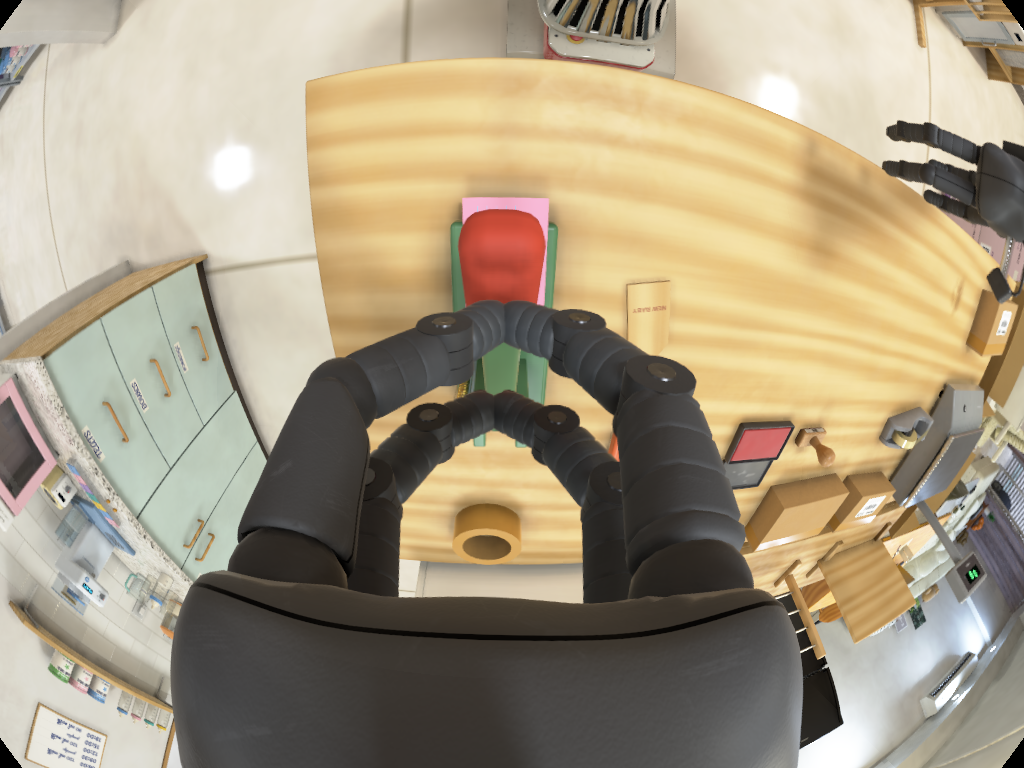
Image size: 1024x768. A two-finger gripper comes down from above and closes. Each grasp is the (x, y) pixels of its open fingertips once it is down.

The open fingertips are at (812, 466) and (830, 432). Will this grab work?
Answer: Yes

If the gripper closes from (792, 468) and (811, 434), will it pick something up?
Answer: No

